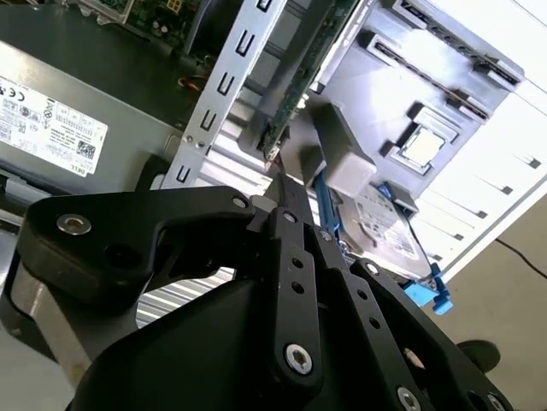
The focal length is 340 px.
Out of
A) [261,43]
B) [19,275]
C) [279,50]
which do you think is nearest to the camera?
[19,275]

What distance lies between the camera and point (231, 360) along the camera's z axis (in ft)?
0.21

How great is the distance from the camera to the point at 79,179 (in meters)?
0.22

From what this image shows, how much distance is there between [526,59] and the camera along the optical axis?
1.062 feet

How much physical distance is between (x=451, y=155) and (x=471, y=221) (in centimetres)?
10.8

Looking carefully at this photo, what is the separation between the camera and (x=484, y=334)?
1.75 metres

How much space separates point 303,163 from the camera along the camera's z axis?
37.7cm

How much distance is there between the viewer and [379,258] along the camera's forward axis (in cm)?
26.5

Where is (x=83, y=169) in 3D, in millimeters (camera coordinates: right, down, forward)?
(-123, -23, 218)

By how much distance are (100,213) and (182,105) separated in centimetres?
17.3

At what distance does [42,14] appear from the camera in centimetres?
23.2

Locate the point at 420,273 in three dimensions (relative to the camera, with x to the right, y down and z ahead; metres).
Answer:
(0.121, 0.057, 0.277)

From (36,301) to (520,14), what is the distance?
1.342ft

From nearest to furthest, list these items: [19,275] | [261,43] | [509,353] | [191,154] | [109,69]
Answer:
[19,275], [261,43], [191,154], [109,69], [509,353]

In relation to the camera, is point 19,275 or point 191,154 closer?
point 19,275

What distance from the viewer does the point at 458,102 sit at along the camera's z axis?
0.33 meters

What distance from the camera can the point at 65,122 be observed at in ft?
0.66

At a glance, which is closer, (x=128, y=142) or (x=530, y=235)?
(x=128, y=142)

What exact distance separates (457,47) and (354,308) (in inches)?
12.60

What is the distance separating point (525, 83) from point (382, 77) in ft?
0.48

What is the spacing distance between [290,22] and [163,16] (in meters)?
0.11

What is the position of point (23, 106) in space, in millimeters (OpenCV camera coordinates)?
(-146, -58, 196)

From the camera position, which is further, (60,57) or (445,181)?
(445,181)
